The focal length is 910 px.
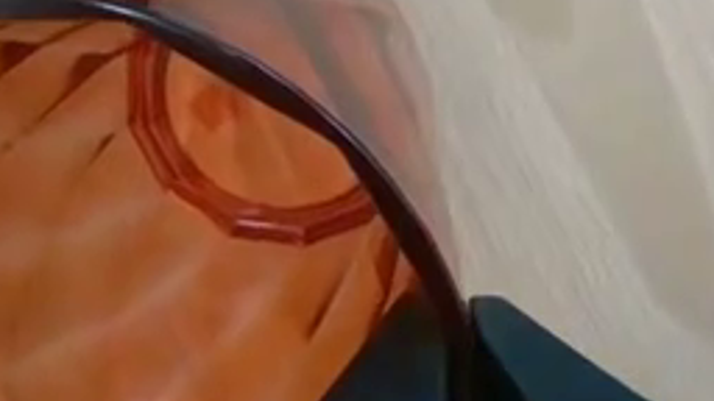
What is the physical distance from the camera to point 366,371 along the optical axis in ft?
0.271

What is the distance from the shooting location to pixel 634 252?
9.27 inches

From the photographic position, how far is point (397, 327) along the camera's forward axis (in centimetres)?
9.4

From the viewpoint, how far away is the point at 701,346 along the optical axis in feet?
0.746

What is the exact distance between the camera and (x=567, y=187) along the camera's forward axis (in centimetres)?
24.2

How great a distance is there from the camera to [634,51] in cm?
25.0

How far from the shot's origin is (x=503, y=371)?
8.6 cm
